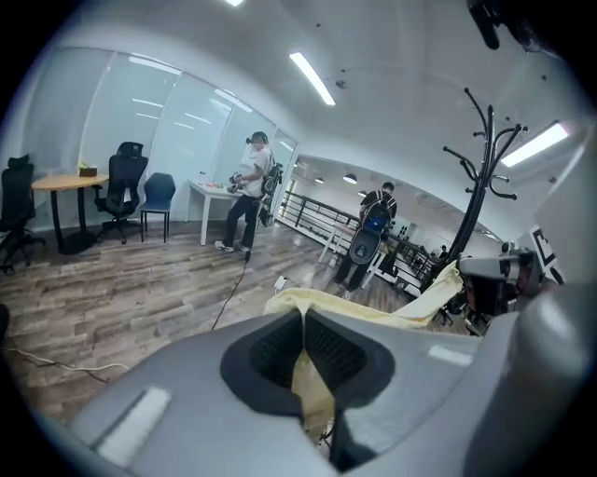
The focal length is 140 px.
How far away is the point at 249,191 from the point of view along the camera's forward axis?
162.7 cm

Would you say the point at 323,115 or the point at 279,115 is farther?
the point at 323,115

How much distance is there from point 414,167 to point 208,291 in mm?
4007

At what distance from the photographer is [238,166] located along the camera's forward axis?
247.5cm

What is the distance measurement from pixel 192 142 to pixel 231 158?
791mm

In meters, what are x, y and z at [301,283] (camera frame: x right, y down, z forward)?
(-0.006, 0.555, 1.771)

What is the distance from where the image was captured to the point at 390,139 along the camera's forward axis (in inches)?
94.70

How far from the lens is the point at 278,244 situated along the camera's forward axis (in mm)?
2633

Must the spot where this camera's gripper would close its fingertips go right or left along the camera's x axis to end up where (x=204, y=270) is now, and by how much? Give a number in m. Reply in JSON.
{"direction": "left", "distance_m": 1.050}

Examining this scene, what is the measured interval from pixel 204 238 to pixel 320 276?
1.759 metres

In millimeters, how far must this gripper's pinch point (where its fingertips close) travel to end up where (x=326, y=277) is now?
2133

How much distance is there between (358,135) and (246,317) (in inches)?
157.62

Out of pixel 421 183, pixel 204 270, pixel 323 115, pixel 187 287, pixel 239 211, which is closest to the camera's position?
pixel 187 287

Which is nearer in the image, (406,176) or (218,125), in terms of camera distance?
(218,125)

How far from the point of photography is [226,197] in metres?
1.680

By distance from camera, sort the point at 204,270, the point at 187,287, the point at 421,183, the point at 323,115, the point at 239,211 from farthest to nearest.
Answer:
the point at 323,115
the point at 421,183
the point at 239,211
the point at 204,270
the point at 187,287

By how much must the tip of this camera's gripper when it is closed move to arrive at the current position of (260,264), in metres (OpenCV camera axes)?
(-0.569, 0.261, 1.730)

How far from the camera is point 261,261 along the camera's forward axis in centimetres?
191.2

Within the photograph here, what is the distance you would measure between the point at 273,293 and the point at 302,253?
1292 mm

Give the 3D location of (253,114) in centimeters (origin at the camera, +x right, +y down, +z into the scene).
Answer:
(-94.2, -245.4, 206.7)

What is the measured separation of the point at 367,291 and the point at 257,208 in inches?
84.12

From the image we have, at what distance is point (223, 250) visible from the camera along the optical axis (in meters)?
1.796

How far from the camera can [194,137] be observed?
5.143ft

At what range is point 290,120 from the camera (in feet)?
9.048

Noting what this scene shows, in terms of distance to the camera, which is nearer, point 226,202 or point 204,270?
point 204,270

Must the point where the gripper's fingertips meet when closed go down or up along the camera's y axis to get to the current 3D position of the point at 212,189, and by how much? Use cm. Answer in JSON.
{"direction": "up", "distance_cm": 74.0}

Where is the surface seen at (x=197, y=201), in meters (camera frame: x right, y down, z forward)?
(-1.873, -0.705, 2.115)
